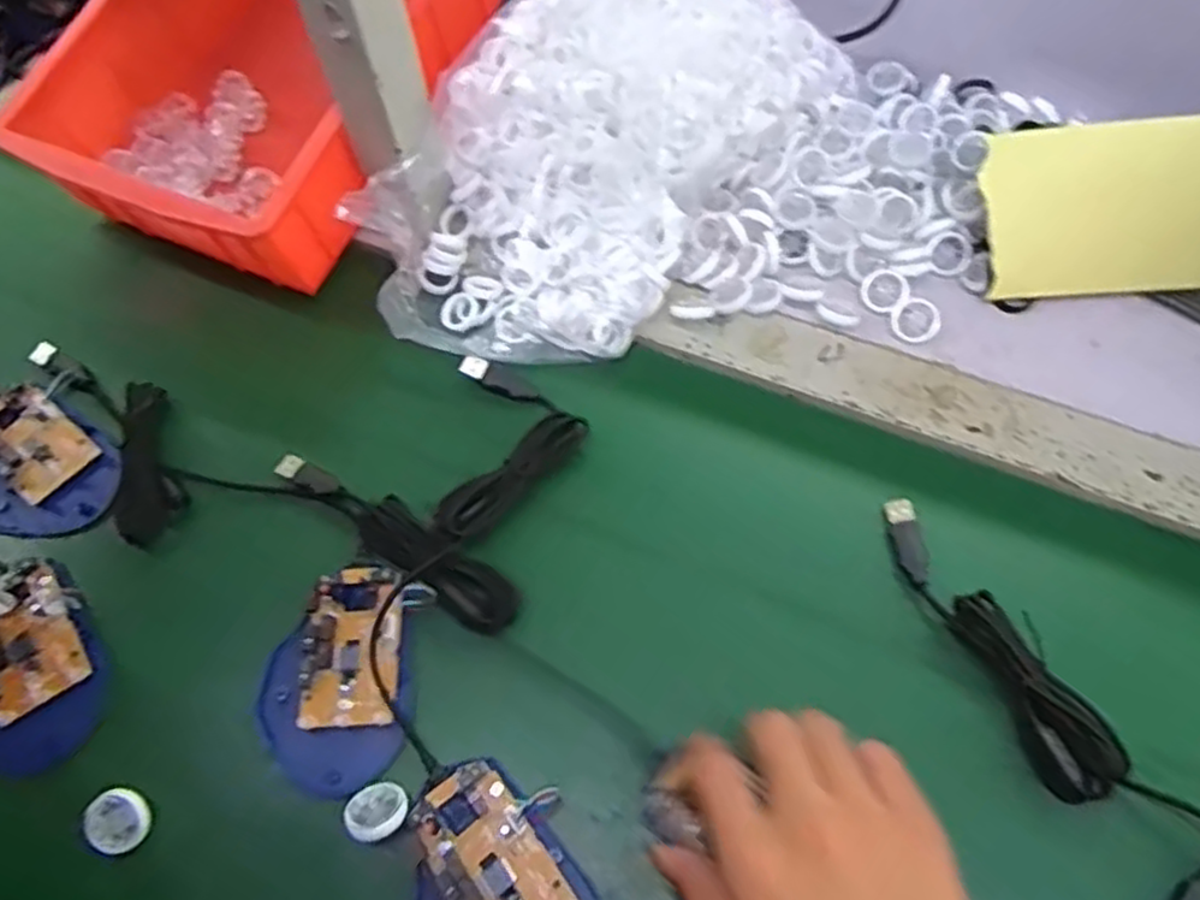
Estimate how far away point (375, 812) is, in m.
0.360
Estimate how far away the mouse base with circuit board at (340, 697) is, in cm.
39.8
